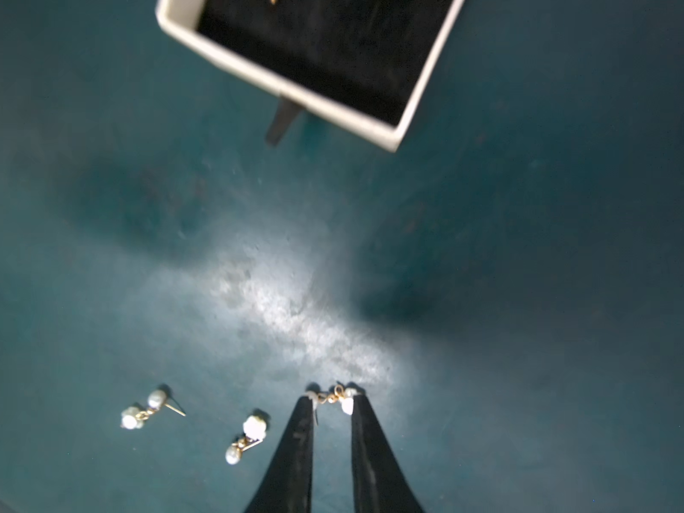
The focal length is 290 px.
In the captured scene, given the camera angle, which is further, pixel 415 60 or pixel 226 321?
pixel 226 321

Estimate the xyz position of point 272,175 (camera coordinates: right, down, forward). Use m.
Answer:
(-0.030, -0.032, 0.120)

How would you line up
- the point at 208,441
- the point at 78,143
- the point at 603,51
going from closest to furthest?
1. the point at 603,51
2. the point at 78,143
3. the point at 208,441

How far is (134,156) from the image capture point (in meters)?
0.12

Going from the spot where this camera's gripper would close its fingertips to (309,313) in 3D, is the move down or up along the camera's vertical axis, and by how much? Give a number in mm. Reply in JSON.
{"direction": "up", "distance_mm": 26}

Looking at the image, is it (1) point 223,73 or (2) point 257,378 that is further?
(2) point 257,378

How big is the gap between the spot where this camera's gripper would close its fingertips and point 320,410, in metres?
0.05

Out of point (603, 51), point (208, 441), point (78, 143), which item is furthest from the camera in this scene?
point (208, 441)

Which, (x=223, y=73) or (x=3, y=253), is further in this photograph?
(x=3, y=253)

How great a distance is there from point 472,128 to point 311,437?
11.4 cm

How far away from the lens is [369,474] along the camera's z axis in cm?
7.3

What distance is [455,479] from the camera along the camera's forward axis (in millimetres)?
140

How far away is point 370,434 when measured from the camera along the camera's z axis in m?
0.08

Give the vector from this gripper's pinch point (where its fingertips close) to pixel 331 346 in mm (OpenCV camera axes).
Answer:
(-2, -12, 38)

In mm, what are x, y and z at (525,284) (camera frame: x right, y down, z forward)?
(71, 10, 119)

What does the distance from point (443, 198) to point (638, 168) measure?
0.06 metres

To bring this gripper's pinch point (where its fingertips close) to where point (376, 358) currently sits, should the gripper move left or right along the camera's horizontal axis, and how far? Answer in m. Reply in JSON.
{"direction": "right", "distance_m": 0.018}

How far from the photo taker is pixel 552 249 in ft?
0.38

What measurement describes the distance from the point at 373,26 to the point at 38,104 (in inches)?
6.20

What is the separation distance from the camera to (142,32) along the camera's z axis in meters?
0.11

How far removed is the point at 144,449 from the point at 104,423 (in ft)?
0.09

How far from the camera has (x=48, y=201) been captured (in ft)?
0.44

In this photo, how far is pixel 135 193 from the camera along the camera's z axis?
0.13 metres

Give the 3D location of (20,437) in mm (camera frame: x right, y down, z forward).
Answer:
(-206, 108, 169)

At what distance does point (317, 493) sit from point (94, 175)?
0.19 metres

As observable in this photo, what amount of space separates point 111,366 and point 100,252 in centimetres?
6.0

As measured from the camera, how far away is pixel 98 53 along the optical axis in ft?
0.39
